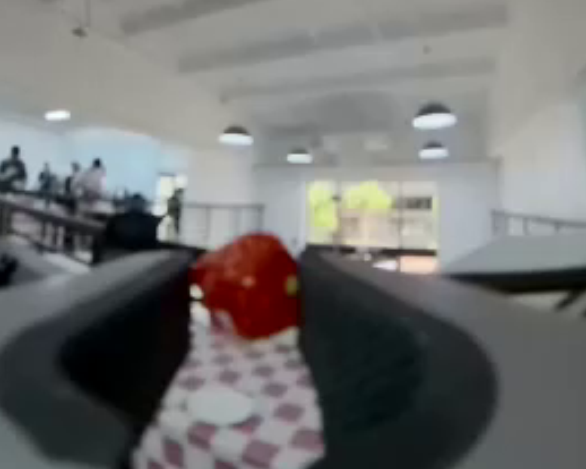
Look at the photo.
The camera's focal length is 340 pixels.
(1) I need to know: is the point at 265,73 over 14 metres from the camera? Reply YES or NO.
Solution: NO.
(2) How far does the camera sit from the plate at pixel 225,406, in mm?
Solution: 909 millimetres.
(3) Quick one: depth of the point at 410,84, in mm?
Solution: 5737 millimetres.
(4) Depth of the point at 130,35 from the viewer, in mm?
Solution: 4413 millimetres.
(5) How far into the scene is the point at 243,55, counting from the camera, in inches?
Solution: 206.8 inches.
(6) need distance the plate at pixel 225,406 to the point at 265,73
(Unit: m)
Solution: 6.221 metres.
